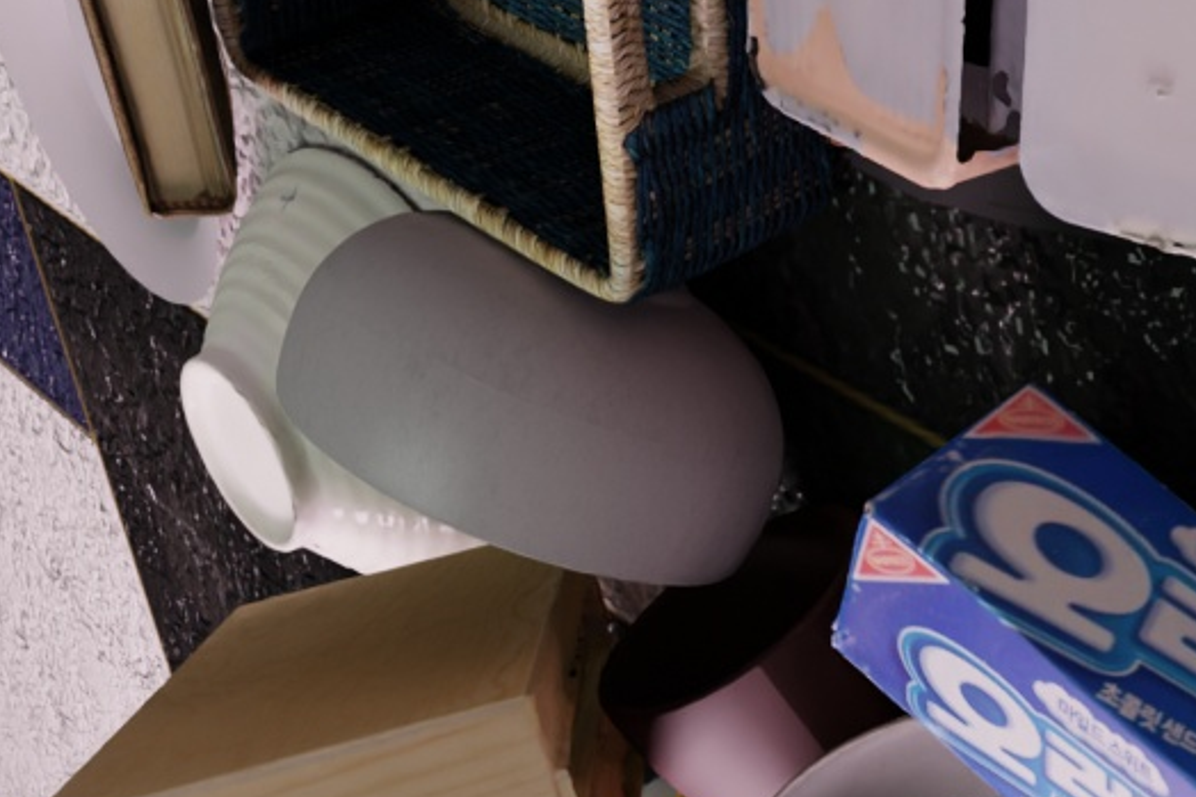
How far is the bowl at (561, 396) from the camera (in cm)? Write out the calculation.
Opposite edges: (289, 319), (778, 482)
True size ≈ 13.7 cm
Size in the image = sqrt((778 - 289)^2 + (482 - 319)^2) = 515 px
Focal length ≈ 2090 px
Distance from the camera = focal length * true size / size in the image = 2090 * 13.7 / 515 = 55.6 cm
